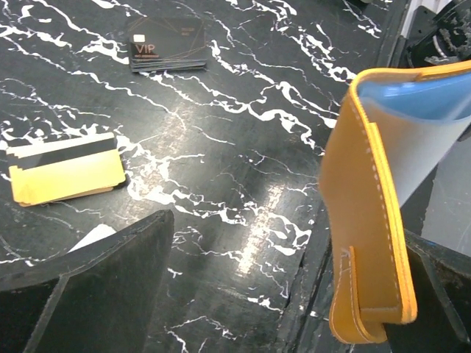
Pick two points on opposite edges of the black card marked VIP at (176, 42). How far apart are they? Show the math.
Real span ≈ 8.6 cm
Edges: (128, 45), (204, 41)
Span in the image = √((204 − 128)² + (45 − 41)²) = 76 px
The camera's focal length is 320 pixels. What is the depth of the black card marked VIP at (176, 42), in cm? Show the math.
Distance from the camera = focal length × real span ÷ span in the image = 320 × 8.6 ÷ 76 = 36.2 cm
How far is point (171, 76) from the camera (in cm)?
37.9
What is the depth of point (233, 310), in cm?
35.4
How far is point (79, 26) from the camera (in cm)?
35.9
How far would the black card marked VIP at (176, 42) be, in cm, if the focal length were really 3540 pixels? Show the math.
Distance from the camera = focal length × real span ÷ span in the image = 3540 × 8.6 ÷ 76 = 400.6 cm
